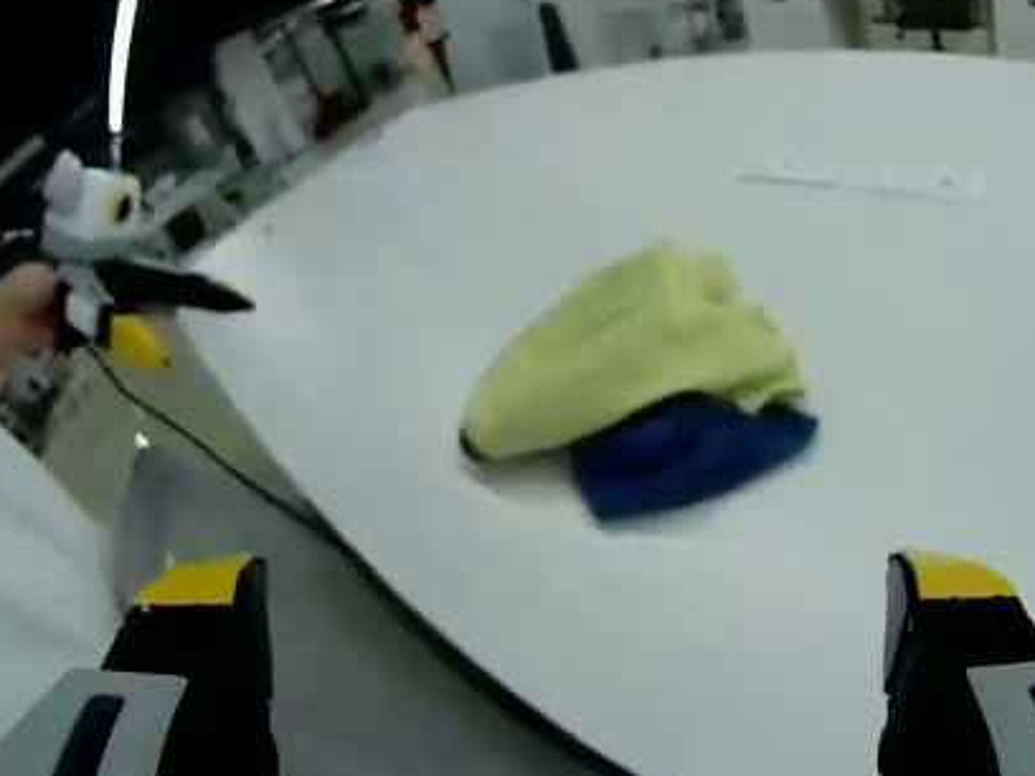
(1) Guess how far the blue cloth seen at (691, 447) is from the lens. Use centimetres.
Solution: I'd estimate 31.5 cm.
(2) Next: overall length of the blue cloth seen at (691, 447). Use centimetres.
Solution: Looks like 14.7 cm.
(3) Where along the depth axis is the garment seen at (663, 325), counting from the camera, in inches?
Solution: Maybe 13.6 in.
